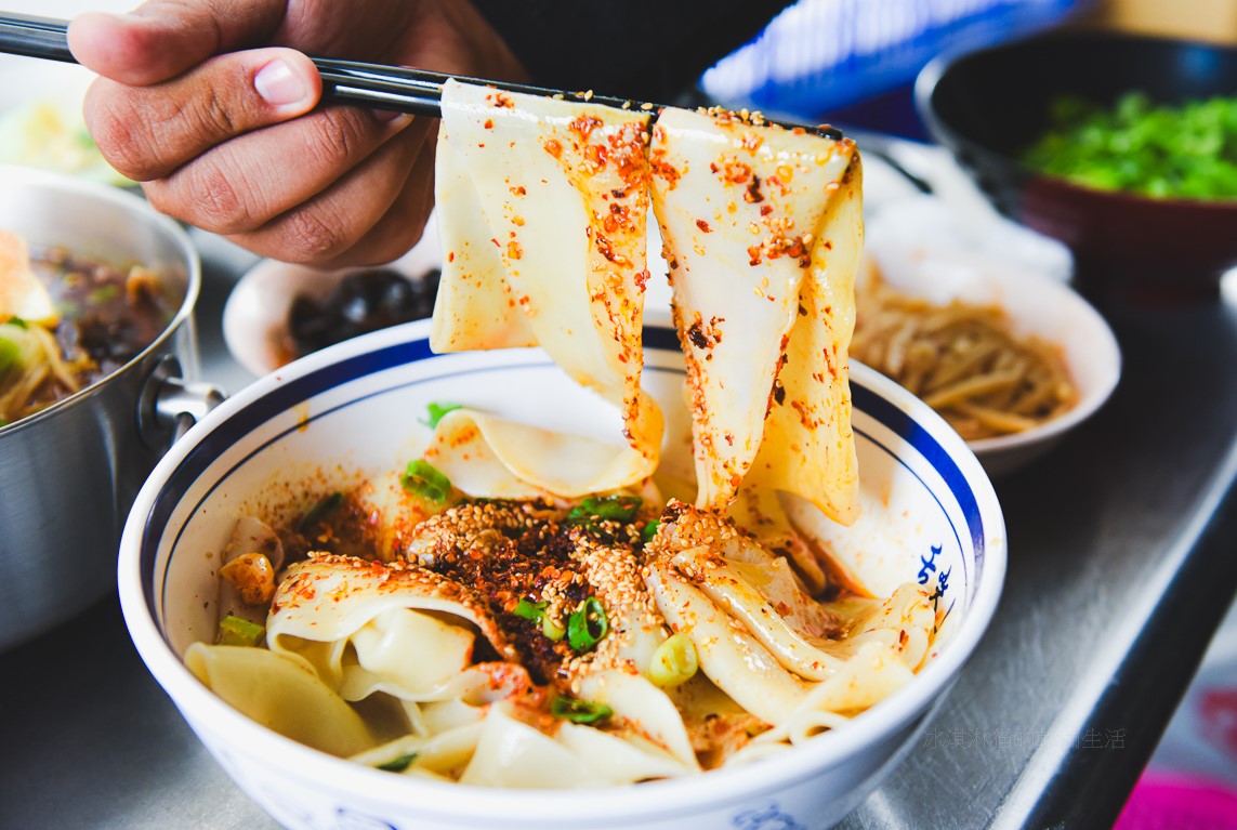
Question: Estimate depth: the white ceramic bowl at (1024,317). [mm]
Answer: It's roughly 464 millimeters from the lens.

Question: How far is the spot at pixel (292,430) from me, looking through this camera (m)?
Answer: The depth is 0.323 meters.

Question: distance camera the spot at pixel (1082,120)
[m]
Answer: About 0.589 meters.

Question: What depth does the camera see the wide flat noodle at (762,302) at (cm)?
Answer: 29.9 centimeters, roughly.

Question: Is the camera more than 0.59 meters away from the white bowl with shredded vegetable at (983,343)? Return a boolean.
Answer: false

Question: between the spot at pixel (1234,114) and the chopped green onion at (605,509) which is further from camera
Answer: My answer is the spot at pixel (1234,114).

